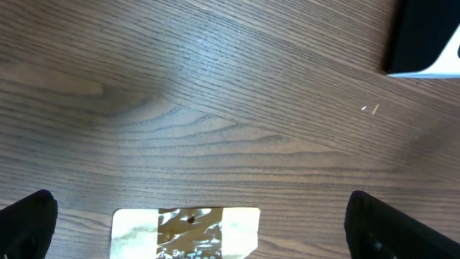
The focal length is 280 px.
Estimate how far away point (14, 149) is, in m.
0.234
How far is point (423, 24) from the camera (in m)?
0.255
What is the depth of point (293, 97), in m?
0.288
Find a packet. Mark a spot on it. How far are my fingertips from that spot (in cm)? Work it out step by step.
Where the fingertips would meet: at (193, 206), depth ≈ 9.5 cm
Packet: at (198, 233), depth ≈ 29.8 cm
Forward = object depth - fingertip depth = 29.8 - 9.5 = 20.3 cm
Right of the fingertips ≈ 0.3 cm
Down from the fingertips ≈ 10.2 cm
Distance = √(forward² + right² + down²) = √(20.3² + 0.3² + 10.2²) = 22.7 cm
